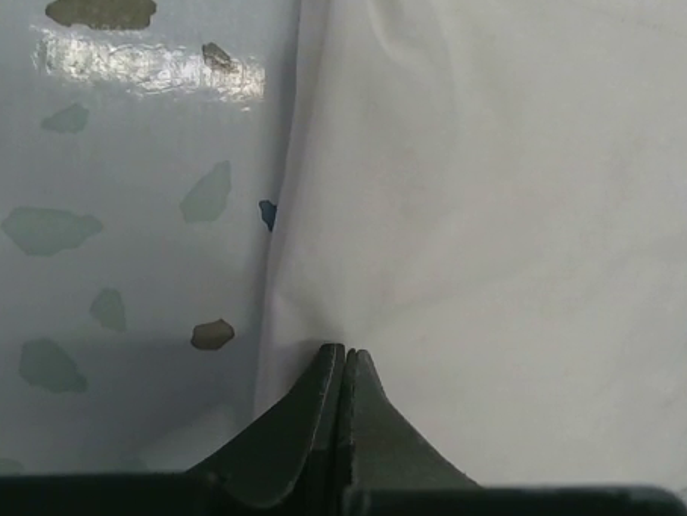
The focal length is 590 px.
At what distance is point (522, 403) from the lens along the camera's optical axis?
0.632ft

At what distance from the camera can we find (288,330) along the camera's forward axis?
0.479 feet

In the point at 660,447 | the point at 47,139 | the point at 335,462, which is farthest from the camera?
the point at 660,447

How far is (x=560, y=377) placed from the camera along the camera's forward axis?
19.7 cm

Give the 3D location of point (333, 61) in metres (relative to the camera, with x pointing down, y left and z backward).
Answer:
(-0.045, 0.002, -0.134)

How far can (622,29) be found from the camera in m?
0.17

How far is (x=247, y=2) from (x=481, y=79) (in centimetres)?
6.4

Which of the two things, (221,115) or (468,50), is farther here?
(468,50)

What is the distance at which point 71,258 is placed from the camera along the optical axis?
0.12 meters

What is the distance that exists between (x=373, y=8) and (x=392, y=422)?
0.309 feet

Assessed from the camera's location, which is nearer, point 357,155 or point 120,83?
point 120,83

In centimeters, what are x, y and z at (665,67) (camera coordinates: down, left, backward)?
(-6.2, -10.4, -18.4)

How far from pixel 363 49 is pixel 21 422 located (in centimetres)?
11.0

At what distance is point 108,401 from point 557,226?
0.441 ft

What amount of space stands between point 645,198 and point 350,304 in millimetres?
113

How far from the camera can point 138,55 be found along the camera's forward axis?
4.71 inches

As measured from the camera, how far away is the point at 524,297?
0.18 m

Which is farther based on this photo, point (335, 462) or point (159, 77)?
point (159, 77)

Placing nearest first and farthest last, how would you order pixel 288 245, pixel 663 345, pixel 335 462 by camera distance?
pixel 335 462 < pixel 288 245 < pixel 663 345

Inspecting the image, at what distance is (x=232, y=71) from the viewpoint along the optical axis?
13.0 centimetres

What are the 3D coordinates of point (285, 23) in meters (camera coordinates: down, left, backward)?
(-0.053, 0.013, -0.133)

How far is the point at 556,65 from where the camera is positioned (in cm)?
16.6

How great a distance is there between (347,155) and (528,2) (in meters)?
0.07
